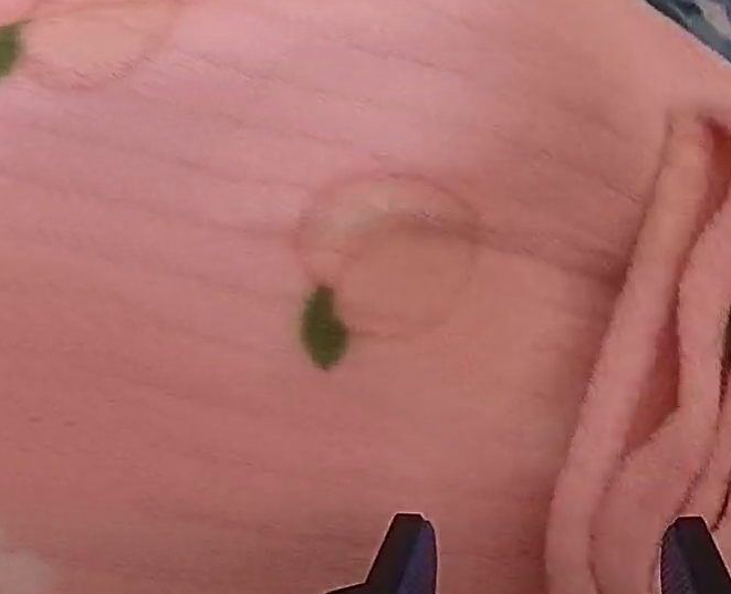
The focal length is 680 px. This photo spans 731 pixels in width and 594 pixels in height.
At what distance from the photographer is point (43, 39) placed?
127 millimetres

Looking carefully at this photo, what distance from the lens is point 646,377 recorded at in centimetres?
14.3

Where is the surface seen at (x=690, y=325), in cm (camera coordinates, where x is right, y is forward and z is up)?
(7.5, 14.4, -0.6)

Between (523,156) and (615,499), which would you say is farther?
(523,156)

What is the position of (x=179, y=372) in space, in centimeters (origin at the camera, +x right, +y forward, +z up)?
(-3.9, 13.5, -1.4)

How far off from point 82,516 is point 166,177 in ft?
0.228

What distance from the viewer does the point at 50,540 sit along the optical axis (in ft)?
0.385

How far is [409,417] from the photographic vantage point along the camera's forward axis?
0.145m

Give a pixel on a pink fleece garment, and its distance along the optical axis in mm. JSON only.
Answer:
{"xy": [177, 261], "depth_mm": 139}

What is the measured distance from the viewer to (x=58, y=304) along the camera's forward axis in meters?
0.130

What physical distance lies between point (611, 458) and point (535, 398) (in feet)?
0.076

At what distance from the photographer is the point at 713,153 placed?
0.525 feet

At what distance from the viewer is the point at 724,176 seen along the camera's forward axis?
0.158m

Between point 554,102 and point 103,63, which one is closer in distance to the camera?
point 103,63

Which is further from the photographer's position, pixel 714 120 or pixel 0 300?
pixel 714 120

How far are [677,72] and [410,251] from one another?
0.301 ft

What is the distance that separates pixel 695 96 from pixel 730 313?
64mm

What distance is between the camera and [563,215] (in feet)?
0.524
